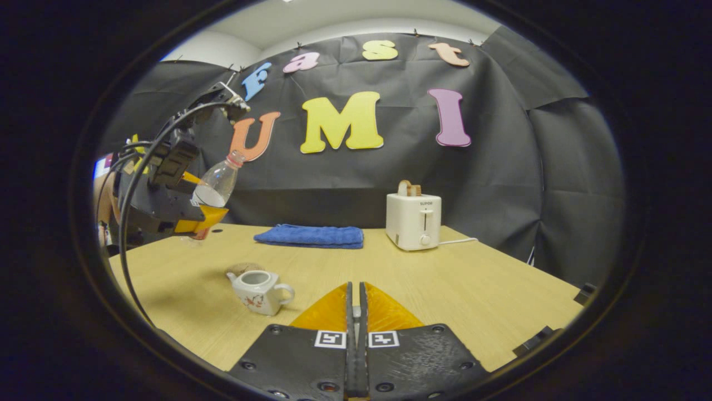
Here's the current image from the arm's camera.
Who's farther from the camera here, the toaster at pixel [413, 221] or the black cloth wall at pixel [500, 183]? The black cloth wall.
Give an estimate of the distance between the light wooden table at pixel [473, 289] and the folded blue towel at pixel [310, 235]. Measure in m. 0.482m.
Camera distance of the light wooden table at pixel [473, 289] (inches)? 9.2in.
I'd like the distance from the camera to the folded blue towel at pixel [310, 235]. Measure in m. 0.550m.
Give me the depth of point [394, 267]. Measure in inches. 14.6in.
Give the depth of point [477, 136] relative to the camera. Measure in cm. 55.3cm.
